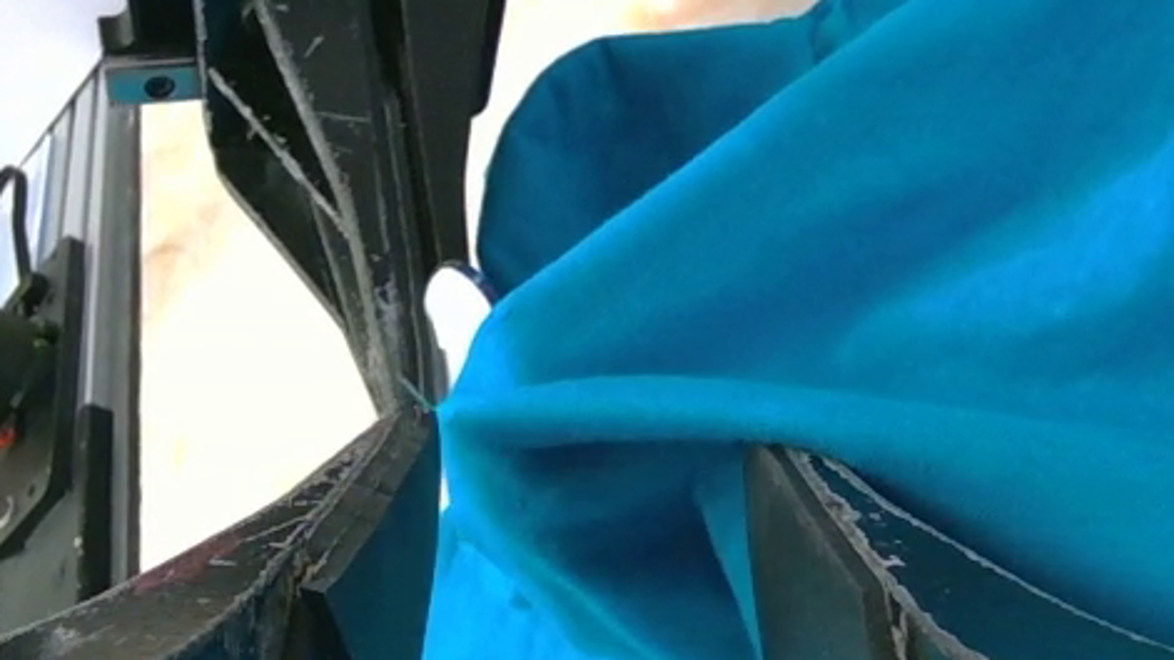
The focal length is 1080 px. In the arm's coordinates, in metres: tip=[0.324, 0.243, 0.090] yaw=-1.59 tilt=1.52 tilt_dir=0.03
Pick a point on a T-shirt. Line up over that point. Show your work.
T-shirt: at (1145, 230)
Where the gripper would land: (585, 434)
Offset right in the picture ~ 0.071 m
Offset up in the picture ~ 0.025 m
Picture right, in the arm's axes = (cos(yaw), sin(yaw)) = (cos(-1.59), sin(-1.59)) = (-0.019, -1.000)
Picture up, in the arm's axes = (-sin(yaw), cos(yaw)) = (1.000, -0.019)
Move = offset right * picture right + offset up * picture up = 0.071 * (-0.019, -1.000) + 0.025 * (1.000, -0.019) = (0.024, -0.071) m
New position = tip + move = (0.324, 0.243) + (0.024, -0.071) = (0.348, 0.172) m
Distance to move = sqrt(0.024**2 + (-0.071)**2) = 0.075 m
Lined up to begin with (within 0.02 m)? 0.075 >= 0.02, so no
